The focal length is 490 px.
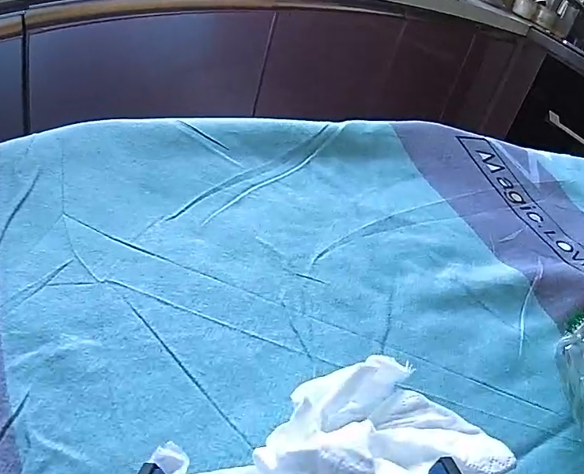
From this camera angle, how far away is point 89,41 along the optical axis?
17.93 inches

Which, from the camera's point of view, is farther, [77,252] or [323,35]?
[323,35]

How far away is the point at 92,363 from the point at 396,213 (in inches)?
7.28

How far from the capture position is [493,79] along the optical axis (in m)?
1.334

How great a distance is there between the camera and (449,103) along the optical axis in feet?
3.970

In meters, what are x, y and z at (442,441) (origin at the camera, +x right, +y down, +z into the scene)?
(0.044, 0.057, 0.126)

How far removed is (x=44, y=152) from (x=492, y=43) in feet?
4.189

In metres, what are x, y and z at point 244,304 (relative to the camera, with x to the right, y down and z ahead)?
(-0.019, 0.026, 0.191)

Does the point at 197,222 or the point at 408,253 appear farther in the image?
the point at 408,253

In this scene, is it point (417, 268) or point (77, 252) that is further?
point (417, 268)

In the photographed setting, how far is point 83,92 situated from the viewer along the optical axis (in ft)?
1.592

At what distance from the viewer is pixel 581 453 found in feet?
0.560

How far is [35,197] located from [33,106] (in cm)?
30.6

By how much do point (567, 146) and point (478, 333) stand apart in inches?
55.55

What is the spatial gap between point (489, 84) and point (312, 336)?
1.391m

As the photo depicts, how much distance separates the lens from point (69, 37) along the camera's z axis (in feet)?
1.429

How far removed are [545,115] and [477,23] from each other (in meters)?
0.461

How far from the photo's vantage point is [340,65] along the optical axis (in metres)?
0.798

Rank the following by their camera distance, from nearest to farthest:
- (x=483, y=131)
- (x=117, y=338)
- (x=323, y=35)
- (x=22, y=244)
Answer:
(x=117, y=338) < (x=22, y=244) < (x=323, y=35) < (x=483, y=131)

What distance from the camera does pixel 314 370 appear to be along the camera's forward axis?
17.4cm

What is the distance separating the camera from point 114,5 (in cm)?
45.4

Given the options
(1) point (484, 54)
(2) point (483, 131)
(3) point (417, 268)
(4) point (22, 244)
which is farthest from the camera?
(2) point (483, 131)

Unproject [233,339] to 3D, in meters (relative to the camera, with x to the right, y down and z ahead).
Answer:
(-0.022, 0.037, 0.176)
